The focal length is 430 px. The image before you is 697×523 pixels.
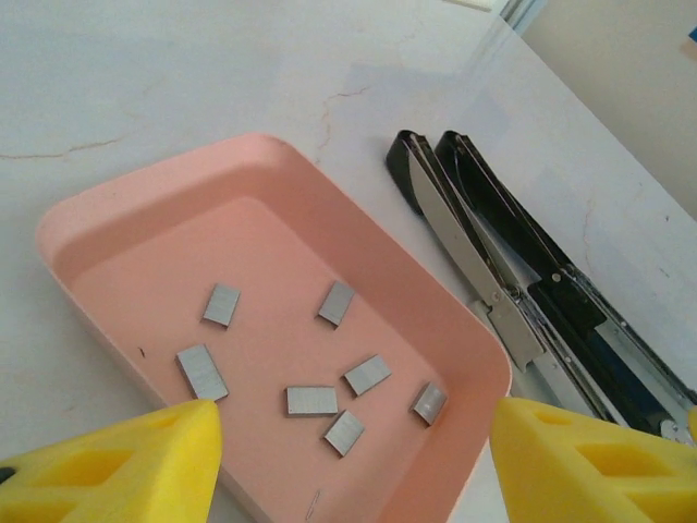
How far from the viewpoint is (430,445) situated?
0.202m

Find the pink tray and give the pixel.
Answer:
(163, 185)

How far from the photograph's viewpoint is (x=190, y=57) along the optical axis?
0.306 m

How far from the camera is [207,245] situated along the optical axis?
22.1 centimetres

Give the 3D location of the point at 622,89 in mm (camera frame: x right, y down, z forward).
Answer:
(407, -254, 631)

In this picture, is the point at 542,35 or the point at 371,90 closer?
the point at 371,90

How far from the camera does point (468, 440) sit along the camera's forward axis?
7.13 inches

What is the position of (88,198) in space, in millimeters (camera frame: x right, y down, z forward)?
(-101, -24, 165)

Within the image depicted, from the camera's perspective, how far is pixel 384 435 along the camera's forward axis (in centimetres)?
20.2

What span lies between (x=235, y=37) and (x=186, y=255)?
0.222 metres

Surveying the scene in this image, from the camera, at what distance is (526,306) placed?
10.20 inches

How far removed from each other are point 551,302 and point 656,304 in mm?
151

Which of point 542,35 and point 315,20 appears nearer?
point 315,20

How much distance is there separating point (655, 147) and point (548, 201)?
338 mm

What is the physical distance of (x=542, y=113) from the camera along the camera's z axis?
53.2 centimetres

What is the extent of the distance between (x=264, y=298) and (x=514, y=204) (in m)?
0.209

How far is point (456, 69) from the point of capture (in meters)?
0.499

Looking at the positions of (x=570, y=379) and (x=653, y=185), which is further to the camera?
(x=653, y=185)
